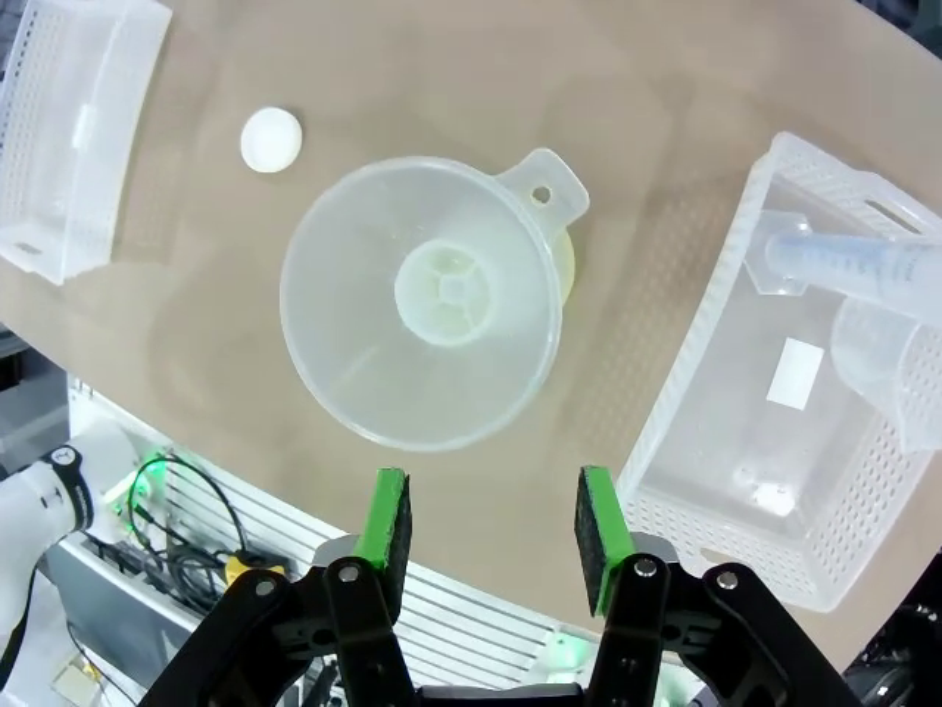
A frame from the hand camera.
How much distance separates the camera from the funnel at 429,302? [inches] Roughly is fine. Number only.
9
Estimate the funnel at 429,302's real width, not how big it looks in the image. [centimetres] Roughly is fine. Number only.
10
